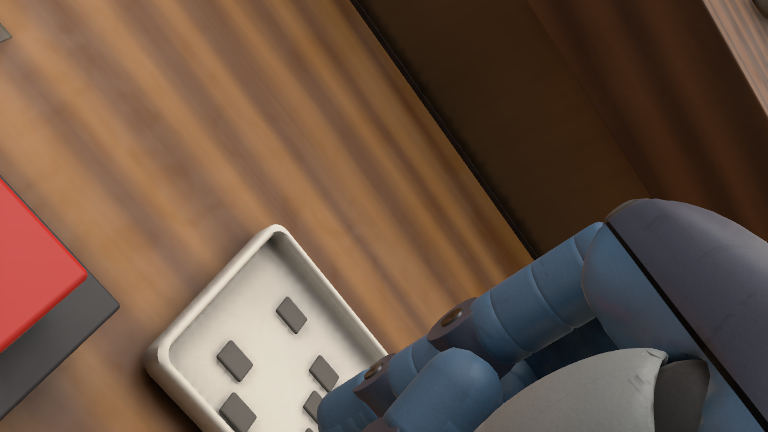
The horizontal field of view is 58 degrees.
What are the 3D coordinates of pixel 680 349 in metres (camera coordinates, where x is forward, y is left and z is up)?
(0.081, -0.035, -0.016)

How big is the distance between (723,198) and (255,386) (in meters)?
0.42

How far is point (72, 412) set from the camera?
31.7cm

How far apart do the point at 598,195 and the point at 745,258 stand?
25.55 inches

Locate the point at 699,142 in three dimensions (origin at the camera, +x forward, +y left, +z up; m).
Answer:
(0.557, -0.254, 0.059)

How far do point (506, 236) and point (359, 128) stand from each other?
18.9 centimetres

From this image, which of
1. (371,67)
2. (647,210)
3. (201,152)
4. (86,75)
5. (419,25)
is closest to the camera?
(647,210)

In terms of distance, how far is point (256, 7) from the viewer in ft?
1.65

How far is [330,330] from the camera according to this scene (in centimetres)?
44.0

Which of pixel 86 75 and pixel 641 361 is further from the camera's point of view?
pixel 86 75

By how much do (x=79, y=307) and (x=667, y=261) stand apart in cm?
25.3

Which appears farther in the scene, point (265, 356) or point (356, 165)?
point (356, 165)

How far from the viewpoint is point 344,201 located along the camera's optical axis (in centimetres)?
49.8

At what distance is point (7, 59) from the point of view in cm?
35.2

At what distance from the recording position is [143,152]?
15.41 inches

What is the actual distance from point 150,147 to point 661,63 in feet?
1.26

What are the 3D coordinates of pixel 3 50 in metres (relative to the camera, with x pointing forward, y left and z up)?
(0.352, 0.194, 0.084)

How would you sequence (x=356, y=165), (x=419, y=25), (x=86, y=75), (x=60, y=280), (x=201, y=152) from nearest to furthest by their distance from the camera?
(x=60, y=280), (x=86, y=75), (x=201, y=152), (x=356, y=165), (x=419, y=25)

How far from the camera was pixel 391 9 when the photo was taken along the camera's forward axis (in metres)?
0.69

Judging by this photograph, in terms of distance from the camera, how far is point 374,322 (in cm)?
47.8

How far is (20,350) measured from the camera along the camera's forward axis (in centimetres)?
26.3

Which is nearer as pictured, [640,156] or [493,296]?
[493,296]

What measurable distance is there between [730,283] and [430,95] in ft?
2.16
